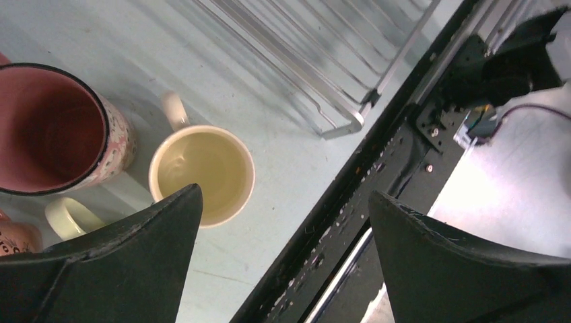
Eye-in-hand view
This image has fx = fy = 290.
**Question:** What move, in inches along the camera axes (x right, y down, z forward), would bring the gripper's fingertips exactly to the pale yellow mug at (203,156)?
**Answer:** (-3.6, -1.0, 6.9)

